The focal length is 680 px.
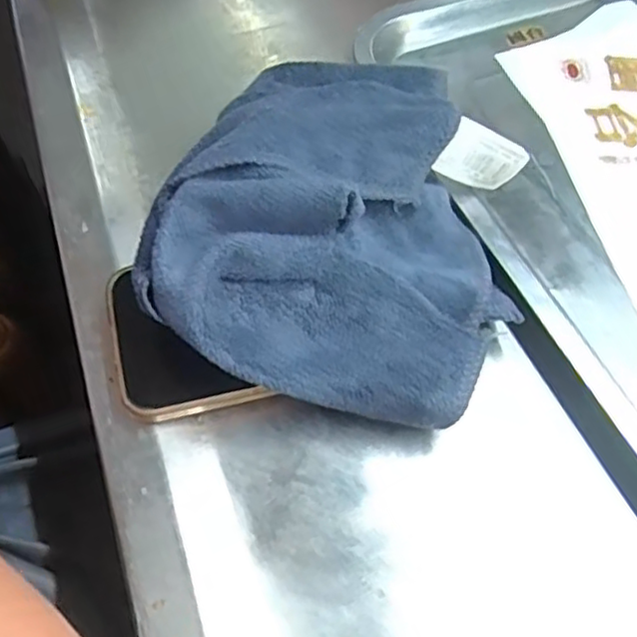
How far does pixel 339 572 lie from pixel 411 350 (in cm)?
9.0

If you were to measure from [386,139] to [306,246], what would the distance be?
6.7cm

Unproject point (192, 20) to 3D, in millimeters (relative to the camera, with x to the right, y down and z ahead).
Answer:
(-87, -206, 471)

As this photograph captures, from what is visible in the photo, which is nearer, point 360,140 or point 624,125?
point 360,140

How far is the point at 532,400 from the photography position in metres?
0.318

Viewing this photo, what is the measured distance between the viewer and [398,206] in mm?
302

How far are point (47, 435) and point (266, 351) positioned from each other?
0.700ft

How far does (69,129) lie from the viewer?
37.4 cm

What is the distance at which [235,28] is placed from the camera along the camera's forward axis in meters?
0.444

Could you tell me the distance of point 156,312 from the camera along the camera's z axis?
262mm

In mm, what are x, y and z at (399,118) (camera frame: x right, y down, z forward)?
(36, -87, 297)

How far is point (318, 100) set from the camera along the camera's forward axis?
0.295 meters

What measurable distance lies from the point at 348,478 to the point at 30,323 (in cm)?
64.1

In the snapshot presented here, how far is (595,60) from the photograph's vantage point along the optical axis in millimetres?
419

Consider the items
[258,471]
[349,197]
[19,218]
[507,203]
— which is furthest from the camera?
[19,218]

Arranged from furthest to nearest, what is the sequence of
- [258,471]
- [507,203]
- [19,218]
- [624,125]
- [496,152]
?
[19,218] → [624,125] → [507,203] → [496,152] → [258,471]

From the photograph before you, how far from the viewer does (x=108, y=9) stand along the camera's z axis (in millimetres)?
462

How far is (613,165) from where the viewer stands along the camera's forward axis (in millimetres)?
374

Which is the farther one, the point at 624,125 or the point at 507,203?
the point at 624,125

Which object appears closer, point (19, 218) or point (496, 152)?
point (496, 152)

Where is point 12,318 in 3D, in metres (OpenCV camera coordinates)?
(-0.366, 0.001, 0.815)

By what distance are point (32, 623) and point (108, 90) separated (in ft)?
1.019
